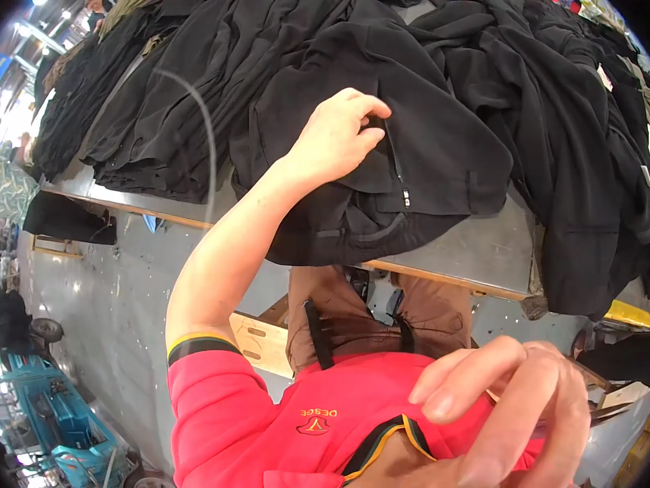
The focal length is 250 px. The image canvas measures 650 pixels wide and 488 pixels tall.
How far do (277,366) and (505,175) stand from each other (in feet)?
2.00

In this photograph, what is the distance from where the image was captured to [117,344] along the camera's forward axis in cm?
126.8

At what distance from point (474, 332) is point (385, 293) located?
1.643 feet

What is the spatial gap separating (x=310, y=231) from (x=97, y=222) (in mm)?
2427

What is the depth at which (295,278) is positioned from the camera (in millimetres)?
593

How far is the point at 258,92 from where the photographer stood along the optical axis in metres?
0.33

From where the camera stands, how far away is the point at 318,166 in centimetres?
20.7

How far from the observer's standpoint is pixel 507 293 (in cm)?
26.2

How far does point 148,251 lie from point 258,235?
1.59m

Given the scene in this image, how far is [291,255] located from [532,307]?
0.37 meters

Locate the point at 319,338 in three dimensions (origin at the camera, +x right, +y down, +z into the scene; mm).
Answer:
(-10, 177, 444)

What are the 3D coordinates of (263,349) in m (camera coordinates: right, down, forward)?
(-0.157, 0.269, 0.587)

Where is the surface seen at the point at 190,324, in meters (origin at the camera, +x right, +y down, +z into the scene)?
(-0.129, 0.077, 0.204)

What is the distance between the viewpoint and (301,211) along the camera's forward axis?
0.929 ft

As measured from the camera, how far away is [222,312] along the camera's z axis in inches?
8.96

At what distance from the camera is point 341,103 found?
0.669 ft

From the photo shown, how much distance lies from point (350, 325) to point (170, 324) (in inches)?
13.33

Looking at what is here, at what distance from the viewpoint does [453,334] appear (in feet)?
1.36
